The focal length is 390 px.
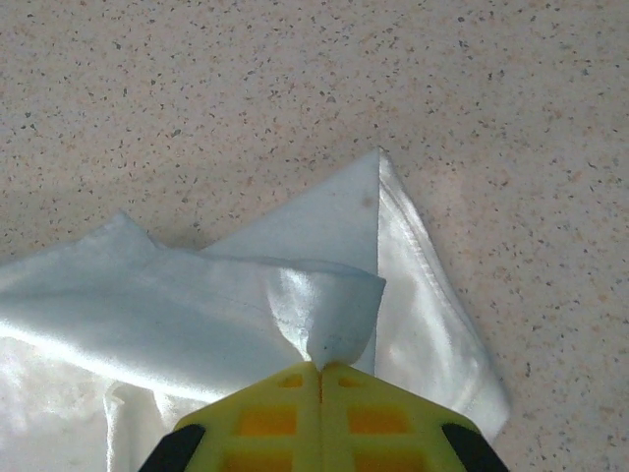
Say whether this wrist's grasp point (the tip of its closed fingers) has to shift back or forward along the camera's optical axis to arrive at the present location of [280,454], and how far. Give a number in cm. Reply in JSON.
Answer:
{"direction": "back", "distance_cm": 3.5}

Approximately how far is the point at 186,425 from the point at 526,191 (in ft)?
0.718

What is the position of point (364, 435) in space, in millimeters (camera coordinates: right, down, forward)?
(8, 32, 62)

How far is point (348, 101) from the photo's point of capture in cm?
23.4

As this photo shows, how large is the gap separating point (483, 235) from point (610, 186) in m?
0.075

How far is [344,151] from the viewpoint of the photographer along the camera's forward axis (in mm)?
233

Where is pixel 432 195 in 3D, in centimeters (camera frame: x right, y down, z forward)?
(6.9, -2.6, 22.5)

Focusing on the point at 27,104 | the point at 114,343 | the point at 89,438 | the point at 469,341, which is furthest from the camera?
the point at 27,104

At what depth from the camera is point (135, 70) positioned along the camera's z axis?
0.252 m

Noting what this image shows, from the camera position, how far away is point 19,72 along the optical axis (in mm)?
263

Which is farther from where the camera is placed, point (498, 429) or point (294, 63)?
point (294, 63)

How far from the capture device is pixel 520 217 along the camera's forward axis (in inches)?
8.62

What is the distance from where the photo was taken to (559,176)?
0.714 feet

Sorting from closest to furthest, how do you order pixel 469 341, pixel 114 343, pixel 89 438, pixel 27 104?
pixel 114 343 < pixel 469 341 < pixel 89 438 < pixel 27 104

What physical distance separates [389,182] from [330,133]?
47 mm

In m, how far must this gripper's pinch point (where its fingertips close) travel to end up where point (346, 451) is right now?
0.037

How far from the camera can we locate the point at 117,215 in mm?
246

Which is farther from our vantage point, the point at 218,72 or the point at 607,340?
the point at 218,72

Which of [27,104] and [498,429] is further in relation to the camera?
[27,104]

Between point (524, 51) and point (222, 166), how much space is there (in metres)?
0.193

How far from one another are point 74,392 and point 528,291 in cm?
28.0

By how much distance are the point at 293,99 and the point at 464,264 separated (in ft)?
0.468

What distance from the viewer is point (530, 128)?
22.1 cm

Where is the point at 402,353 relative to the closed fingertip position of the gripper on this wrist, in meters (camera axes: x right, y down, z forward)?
(0.049, 0.031, 0.129)

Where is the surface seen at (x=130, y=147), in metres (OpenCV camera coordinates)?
(-0.121, -0.061, 0.250)

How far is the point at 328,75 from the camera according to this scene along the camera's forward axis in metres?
0.237

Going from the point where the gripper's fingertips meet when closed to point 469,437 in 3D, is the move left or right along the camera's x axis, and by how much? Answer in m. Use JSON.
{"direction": "right", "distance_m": 0.023}
